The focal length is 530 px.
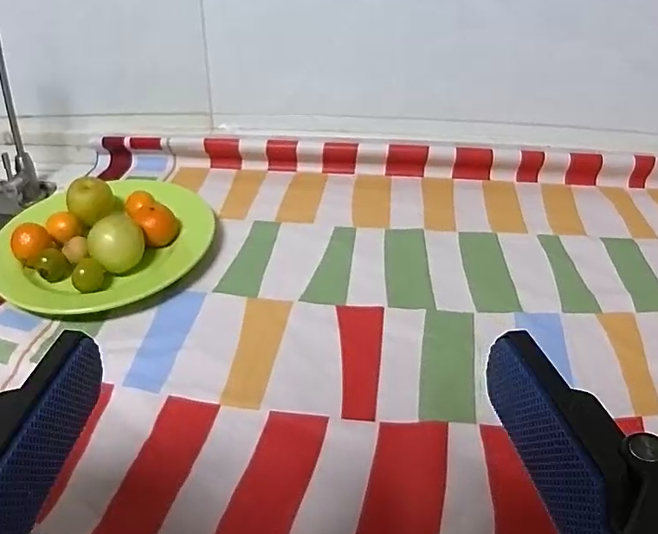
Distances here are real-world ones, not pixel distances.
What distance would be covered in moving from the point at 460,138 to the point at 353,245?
7.84 inches

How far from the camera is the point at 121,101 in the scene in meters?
0.596

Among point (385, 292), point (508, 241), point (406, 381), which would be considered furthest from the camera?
point (508, 241)

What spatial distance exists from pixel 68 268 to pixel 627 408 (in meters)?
0.457

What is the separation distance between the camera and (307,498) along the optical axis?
0.909 ft

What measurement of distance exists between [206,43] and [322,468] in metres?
0.461

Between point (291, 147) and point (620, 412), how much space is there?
1.401ft

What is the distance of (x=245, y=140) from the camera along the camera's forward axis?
1.908 ft

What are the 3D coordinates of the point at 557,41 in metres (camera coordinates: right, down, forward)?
(0.251, -0.233, 0.501)

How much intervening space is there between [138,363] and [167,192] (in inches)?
8.78

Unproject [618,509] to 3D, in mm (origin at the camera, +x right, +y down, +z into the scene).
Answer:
(44, 38, 67)

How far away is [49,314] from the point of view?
0.391 m

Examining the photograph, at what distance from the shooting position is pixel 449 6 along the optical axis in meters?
0.495

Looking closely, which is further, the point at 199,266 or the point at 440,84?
the point at 440,84

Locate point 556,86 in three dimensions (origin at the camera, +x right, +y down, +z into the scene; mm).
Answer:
(257, -191, 532)

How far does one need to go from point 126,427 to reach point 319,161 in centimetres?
37.5

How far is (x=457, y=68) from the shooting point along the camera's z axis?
53.5 cm

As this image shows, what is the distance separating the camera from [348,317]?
402 millimetres

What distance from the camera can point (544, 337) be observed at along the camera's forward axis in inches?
14.77

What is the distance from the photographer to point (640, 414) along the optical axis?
12.13 inches

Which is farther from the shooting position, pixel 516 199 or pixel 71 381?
pixel 516 199

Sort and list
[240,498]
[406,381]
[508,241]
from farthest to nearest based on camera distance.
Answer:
[508,241]
[406,381]
[240,498]

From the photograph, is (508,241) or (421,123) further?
(421,123)
